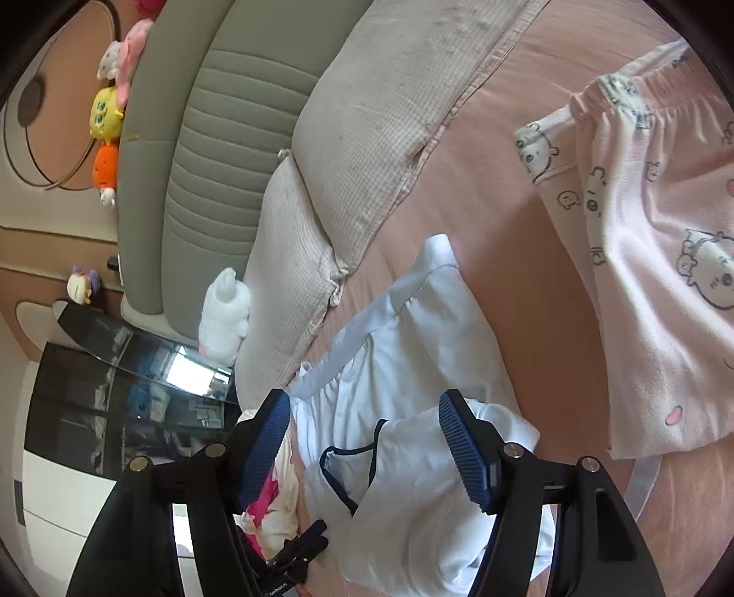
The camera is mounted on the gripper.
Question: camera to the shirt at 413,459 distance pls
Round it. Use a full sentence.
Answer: The distance from the camera to the shirt at 413,459 is 21 centimeters.

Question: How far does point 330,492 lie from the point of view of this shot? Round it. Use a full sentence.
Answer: Judging by eye, point 330,492 is 32 centimeters from the camera.

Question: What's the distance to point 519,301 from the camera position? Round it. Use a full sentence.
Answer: Point 519,301 is at a depth of 16 centimeters.

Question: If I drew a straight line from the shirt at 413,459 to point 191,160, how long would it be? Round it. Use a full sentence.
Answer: Between the shirt at 413,459 and point 191,160, the distance is 75 centimeters.

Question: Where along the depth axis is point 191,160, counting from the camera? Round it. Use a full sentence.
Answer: The z-distance from the camera to point 191,160 is 51 centimeters.

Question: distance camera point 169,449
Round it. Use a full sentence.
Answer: Along the camera's viewing axis, point 169,449 is 121 centimeters out.

